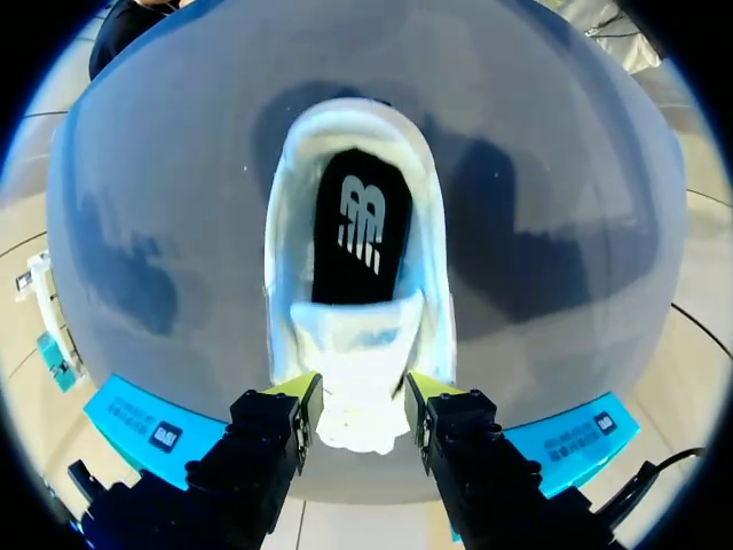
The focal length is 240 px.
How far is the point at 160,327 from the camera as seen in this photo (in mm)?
229

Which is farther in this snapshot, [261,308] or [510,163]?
[261,308]

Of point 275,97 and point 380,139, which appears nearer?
point 380,139

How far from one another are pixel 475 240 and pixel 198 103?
29.2 cm

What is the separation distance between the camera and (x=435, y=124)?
157 mm

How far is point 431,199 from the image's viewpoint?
0.096 m

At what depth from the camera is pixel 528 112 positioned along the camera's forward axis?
0.471 ft

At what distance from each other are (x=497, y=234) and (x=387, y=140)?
0.162 meters

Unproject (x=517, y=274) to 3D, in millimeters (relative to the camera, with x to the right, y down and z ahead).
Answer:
(145, -6, 197)

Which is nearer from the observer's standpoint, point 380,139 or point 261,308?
point 380,139

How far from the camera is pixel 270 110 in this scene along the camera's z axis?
6.03 inches

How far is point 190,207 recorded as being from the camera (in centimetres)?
18.0

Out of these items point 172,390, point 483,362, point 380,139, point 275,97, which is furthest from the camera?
point 172,390

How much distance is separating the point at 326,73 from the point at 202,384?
1.263 feet

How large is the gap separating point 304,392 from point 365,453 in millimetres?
288

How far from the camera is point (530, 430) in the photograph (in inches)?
10.58

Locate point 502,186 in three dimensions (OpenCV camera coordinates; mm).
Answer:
(117, -80, 171)

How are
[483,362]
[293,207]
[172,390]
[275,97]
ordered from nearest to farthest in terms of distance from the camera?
[293,207] < [275,97] < [483,362] < [172,390]

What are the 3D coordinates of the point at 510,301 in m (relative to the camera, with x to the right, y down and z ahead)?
(0.143, 0.021, 0.207)

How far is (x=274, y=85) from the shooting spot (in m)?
0.144

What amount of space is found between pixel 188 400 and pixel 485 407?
0.409m

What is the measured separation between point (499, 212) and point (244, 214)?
0.219 meters

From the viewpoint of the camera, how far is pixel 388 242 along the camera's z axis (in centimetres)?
14.5
